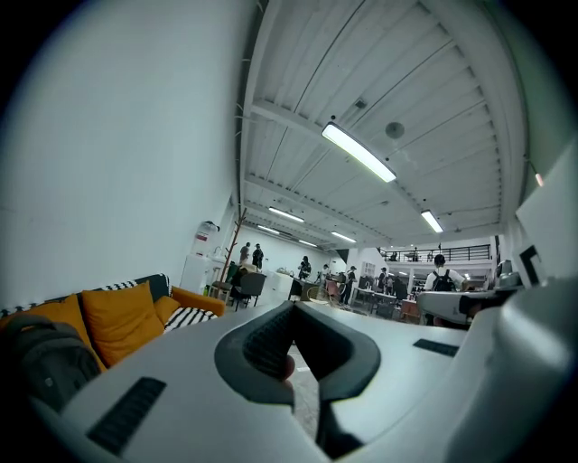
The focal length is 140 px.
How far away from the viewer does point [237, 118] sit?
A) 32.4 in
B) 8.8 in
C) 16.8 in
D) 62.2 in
D
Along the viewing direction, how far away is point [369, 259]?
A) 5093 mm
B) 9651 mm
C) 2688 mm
A
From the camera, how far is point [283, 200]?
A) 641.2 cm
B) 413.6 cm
B
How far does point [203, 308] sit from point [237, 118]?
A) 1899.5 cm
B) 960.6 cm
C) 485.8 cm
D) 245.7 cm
D
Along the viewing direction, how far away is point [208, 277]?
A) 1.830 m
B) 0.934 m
A
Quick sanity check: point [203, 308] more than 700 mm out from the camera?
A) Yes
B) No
A
